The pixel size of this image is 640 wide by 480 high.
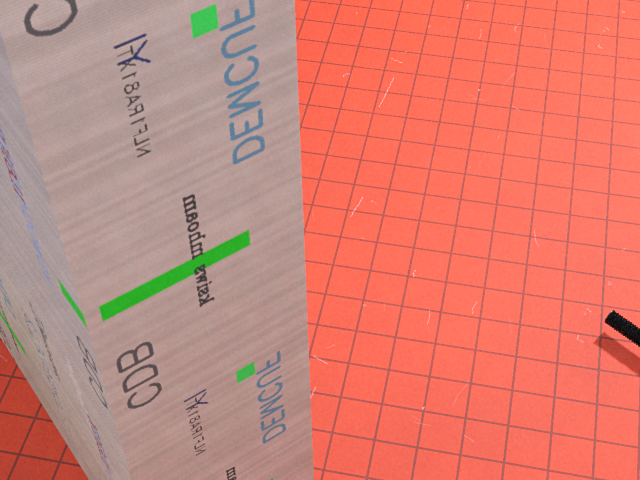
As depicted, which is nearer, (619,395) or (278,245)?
(278,245)

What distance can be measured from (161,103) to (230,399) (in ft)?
0.342

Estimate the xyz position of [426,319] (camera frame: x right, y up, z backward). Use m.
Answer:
(0.040, -0.030, -0.414)

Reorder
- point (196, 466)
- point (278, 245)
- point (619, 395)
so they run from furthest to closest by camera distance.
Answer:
1. point (619, 395)
2. point (196, 466)
3. point (278, 245)

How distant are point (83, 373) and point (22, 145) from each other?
0.083m

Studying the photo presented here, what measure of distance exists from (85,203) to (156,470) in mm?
101

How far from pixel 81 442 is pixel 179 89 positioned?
0.555 ft

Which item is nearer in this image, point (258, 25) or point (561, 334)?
point (258, 25)

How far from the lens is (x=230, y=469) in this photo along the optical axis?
307 millimetres

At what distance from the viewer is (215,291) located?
25.0 centimetres

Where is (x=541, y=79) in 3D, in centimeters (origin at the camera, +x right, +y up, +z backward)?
(10.0, 7.3, -50.2)

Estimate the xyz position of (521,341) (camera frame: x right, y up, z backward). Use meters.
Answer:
(0.074, -0.037, -0.406)

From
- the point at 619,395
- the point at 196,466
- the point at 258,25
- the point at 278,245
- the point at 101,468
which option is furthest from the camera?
the point at 619,395

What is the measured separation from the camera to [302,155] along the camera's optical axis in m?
0.472

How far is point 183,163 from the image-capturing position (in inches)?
8.53

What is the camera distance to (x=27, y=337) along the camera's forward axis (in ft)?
1.096

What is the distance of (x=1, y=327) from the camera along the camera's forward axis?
15.33 inches

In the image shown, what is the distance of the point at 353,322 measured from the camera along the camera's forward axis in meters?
0.413

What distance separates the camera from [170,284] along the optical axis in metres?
0.239

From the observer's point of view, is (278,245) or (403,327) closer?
(278,245)

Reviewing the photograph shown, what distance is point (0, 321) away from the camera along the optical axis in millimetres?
383

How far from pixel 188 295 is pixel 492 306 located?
197 mm
